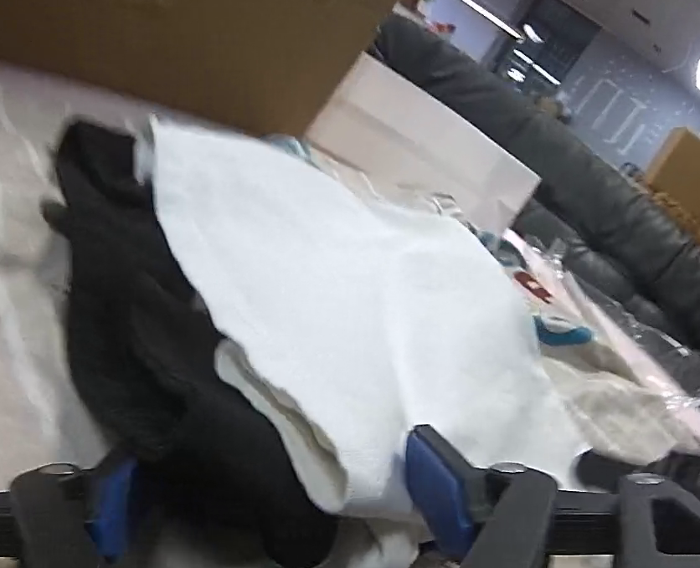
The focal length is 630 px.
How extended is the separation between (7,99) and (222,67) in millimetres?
174

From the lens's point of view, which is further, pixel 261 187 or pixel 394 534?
pixel 261 187

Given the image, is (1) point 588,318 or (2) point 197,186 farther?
(1) point 588,318

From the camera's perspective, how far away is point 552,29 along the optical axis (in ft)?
18.651

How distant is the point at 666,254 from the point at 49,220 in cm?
155.3

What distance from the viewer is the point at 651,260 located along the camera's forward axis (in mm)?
1468

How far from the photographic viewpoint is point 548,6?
5.684 metres

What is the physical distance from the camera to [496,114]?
5.585ft

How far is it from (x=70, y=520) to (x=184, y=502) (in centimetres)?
6.1

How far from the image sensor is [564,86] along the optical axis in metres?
5.695

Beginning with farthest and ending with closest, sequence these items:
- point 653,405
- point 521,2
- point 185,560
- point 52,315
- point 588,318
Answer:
1. point 521,2
2. point 588,318
3. point 653,405
4. point 52,315
5. point 185,560

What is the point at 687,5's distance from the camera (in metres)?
4.275

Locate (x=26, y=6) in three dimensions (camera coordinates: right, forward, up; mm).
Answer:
(-189, 310, 168)

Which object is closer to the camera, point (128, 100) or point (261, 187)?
point (261, 187)

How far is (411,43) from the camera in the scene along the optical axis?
6.053 ft

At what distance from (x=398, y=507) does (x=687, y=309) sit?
4.978 ft

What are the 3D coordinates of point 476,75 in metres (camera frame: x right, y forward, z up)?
(0.379, 1.744, 0.610)

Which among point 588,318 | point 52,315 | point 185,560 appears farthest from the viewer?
point 588,318

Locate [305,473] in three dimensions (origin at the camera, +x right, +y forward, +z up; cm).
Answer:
(-0.9, 13.3, -4.2)

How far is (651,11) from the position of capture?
486.5 centimetres

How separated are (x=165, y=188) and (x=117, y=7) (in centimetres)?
21.2

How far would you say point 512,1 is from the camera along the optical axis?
575.3 cm

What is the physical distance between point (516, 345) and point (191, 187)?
0.506 feet
